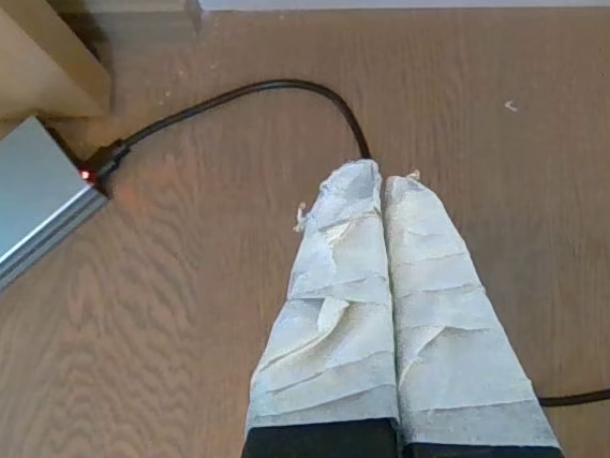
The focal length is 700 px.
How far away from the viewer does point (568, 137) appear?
2.312ft

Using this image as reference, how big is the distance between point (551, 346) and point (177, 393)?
36.0 cm

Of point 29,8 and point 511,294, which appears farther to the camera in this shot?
point 511,294

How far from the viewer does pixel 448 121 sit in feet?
2.358

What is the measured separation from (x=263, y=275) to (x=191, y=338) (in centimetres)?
9.4

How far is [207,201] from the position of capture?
0.722 metres

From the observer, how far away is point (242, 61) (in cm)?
75.4

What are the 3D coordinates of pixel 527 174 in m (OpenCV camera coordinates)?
(0.222, -0.055, 0.700)

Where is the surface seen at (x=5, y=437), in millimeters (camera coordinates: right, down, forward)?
(-293, 203, 686)

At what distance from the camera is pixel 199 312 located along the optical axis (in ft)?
2.287

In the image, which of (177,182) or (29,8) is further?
(177,182)

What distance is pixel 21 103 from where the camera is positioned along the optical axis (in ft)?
2.293

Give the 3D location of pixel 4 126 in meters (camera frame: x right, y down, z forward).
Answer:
(-0.325, -0.112, 0.754)

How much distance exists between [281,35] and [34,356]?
16.51 inches

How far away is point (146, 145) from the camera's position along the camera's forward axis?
742 millimetres

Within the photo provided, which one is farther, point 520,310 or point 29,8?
point 520,310

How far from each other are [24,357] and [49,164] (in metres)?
0.195

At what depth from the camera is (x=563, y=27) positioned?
2.396ft

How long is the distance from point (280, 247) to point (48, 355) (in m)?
0.255

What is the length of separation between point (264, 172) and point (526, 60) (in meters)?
0.297

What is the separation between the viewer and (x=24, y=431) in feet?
2.250
